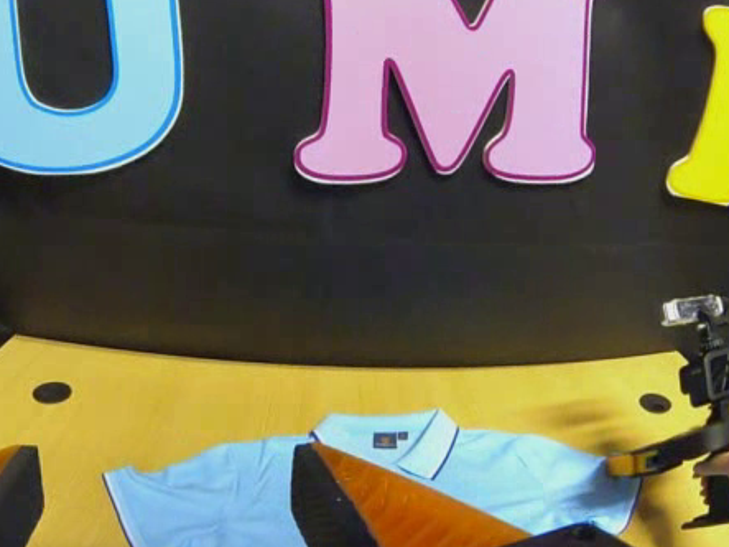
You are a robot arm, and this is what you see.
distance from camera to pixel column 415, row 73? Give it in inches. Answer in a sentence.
Measured from the camera, pixel column 415, row 73 is 19.6 inches away.
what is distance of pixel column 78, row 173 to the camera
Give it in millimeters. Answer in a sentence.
Measured from the camera, pixel column 78, row 173 is 498 millimeters away.
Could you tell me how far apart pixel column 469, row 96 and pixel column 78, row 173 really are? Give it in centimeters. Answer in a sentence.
distance from pixel column 469, row 96 to pixel column 78, row 173 is roughly 43.4 centimeters
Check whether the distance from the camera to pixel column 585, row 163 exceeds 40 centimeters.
Yep.
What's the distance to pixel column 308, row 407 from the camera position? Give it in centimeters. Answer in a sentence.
From the viewpoint of this photo, pixel column 308, row 407 is 66.5 centimeters away.
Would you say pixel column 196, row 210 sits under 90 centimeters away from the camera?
Yep.
